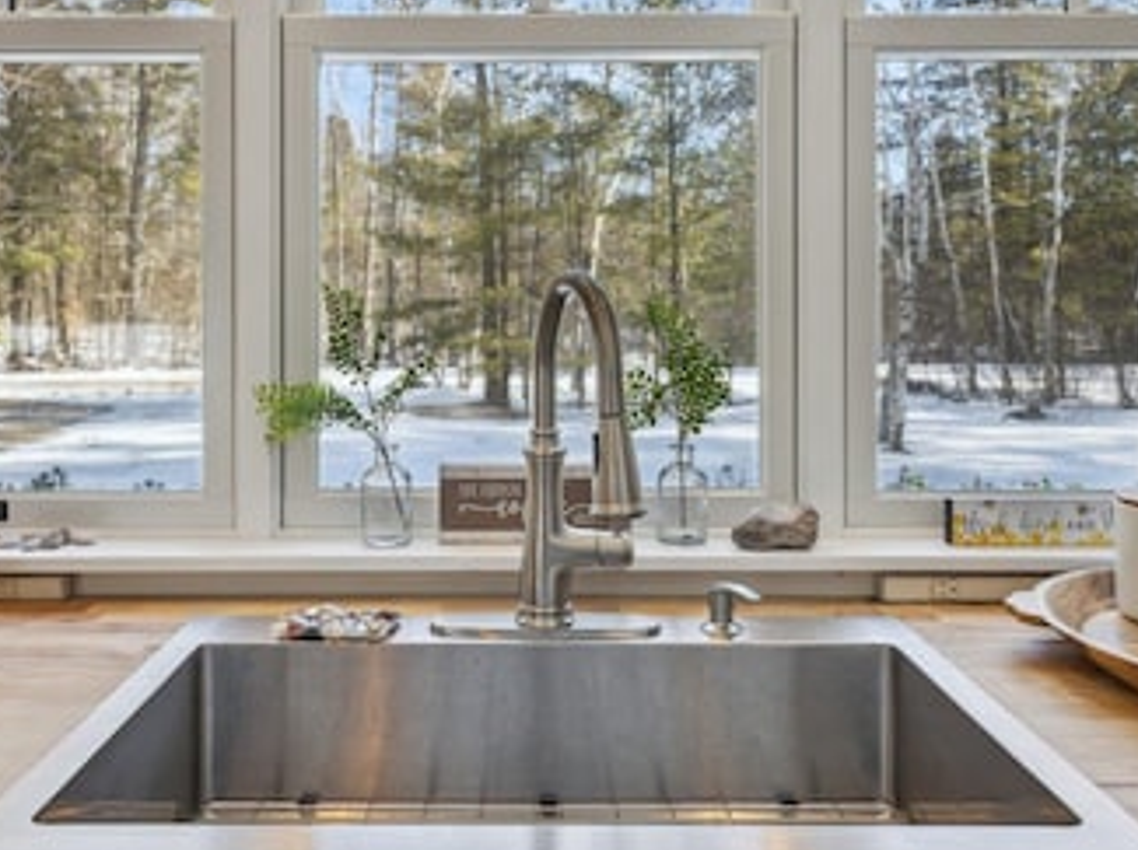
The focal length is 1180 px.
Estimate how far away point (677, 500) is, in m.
1.784
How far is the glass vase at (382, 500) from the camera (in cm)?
180.0
